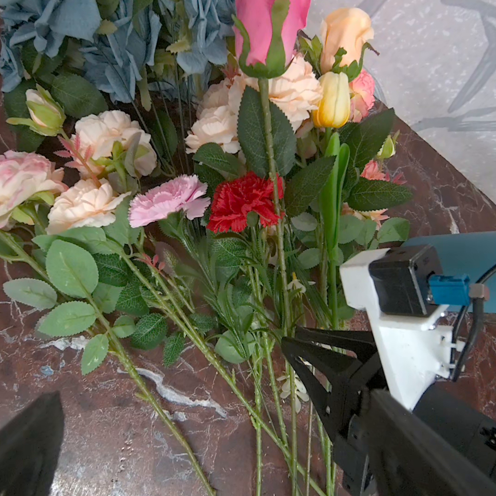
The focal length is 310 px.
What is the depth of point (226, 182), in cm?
26.8
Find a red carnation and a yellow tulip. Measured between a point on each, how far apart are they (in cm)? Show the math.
Red carnation: pixel (243, 195), depth ≈ 24.2 cm
Yellow tulip: pixel (332, 113), depth ≈ 26.9 cm
Difference in the image plane ≈ 10.6 cm
Depth difference = 26.9 − 24.2 = 2.7 cm
Distance = √(difference in the image plane² + depth difference²) = √(10.6² + 2.7²) = 10.9 cm
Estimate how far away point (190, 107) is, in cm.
36.4
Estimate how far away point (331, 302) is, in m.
0.325
